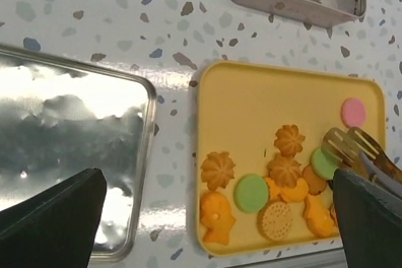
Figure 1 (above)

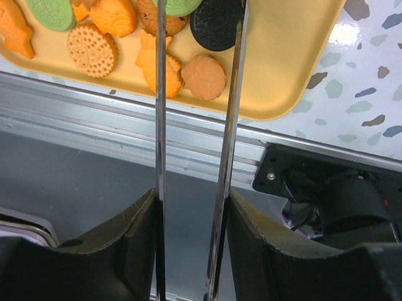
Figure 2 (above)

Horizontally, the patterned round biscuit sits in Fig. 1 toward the right.
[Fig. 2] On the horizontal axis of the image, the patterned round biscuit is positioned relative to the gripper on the left.
